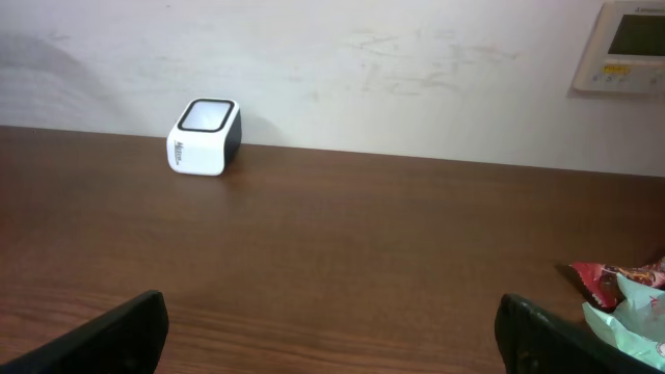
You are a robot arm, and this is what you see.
In three-dimensional space, how far apart are the scanner @ [204, 135] and the spot at [641, 56]? Roughly is fine. Answer in a sentence.
That's roughly 68 cm.
farther from camera: the control panel @ [623, 47] or the spot at [356, 275]? Answer in a sentence.
The control panel @ [623, 47] is more distant.
Which of these is closer to the viewer: the scanner @ [204, 135] or the spot at [321, 344]? Answer in a sentence.
The spot at [321, 344] is the nearer one.
Give me the depth of the spot at [641, 56]. Roughly is fine. Tell me briefly.
About 51 cm.
Distance from camera to the spot at [253, 197] minus distance to the spot at [599, 267]: what is it? Roughly is fine. Answer in a sentence.
I'd say 13 cm.
what depth is the spot at [421, 216] at
Roughly is fine. Tell me briefly.
Depth: 46 cm.
